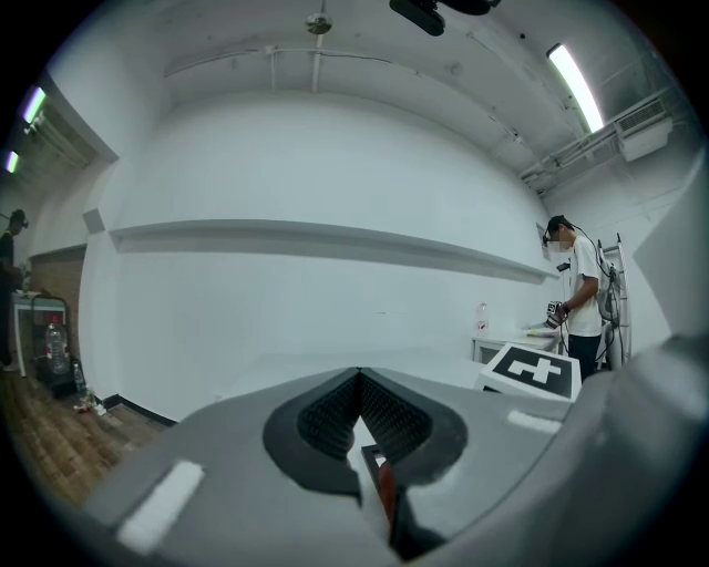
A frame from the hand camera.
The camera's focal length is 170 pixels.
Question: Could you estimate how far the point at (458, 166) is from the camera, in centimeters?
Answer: 123.8

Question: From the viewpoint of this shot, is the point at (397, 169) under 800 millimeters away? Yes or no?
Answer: no

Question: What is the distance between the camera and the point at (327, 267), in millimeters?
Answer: 989

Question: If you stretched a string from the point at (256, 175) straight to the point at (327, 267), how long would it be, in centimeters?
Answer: 71.7

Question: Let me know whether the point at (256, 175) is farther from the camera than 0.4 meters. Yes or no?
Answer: yes

